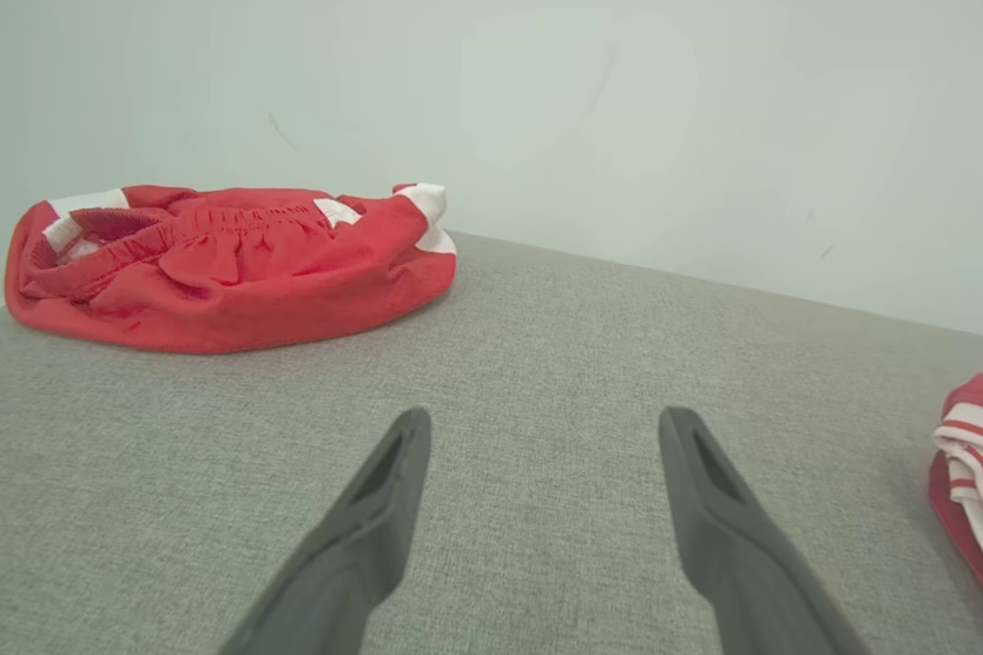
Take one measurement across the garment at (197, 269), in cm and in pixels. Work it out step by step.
Real size ≈ 25.0 cm
Edges: (6, 271), (454, 267)
Apparent size = √((454 − 6)² + (271 − 267)²) = 448 px
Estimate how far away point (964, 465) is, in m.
0.23
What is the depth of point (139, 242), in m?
0.29
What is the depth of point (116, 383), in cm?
25.3
